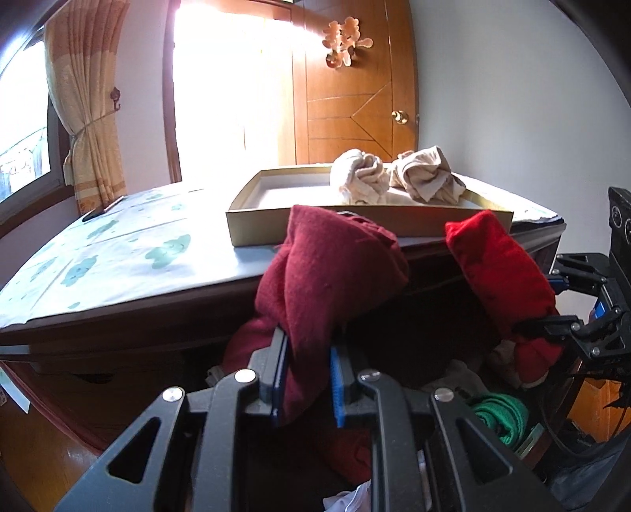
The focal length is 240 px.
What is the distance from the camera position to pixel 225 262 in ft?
0.557

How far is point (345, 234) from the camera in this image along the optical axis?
10.4cm

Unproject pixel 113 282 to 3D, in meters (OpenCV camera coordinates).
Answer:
(-0.157, 0.012, 0.147)

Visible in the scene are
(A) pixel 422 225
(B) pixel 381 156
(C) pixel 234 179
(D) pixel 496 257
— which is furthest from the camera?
(B) pixel 381 156

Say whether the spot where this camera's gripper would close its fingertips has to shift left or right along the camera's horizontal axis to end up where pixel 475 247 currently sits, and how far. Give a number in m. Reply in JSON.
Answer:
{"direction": "right", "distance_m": 0.118}

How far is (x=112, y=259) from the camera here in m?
0.183

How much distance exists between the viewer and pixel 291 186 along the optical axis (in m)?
0.384

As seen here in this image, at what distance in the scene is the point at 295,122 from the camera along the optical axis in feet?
4.240

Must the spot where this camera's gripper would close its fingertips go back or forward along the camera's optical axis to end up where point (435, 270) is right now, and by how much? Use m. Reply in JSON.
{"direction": "forward", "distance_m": 0.067}

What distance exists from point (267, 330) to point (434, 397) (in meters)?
0.086

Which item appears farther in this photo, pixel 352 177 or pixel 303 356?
pixel 352 177

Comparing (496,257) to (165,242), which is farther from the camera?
(165,242)

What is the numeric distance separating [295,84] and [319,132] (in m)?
0.383

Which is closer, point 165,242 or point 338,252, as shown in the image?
point 338,252

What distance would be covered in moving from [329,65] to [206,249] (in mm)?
1333

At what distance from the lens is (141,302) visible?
129mm

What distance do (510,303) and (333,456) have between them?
0.584 feet

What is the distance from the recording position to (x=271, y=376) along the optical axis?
0.078 metres

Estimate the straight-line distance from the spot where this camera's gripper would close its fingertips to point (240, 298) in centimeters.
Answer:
4.7

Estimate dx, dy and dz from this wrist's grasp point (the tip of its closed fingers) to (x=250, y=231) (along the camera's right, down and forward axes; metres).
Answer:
(-0.045, -0.064, 0.055)

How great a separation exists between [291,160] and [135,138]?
0.975 m

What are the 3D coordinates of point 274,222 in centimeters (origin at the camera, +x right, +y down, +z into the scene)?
(-2.6, -3.5, 18.3)

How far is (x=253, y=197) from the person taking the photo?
0.978ft

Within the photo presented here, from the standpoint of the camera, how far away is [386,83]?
829 millimetres

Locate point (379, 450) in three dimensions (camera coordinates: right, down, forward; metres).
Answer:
(0.019, 0.049, 0.048)

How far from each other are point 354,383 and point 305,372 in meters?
0.034

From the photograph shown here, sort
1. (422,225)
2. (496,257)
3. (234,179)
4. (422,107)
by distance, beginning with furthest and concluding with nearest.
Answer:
(422,107)
(234,179)
(422,225)
(496,257)
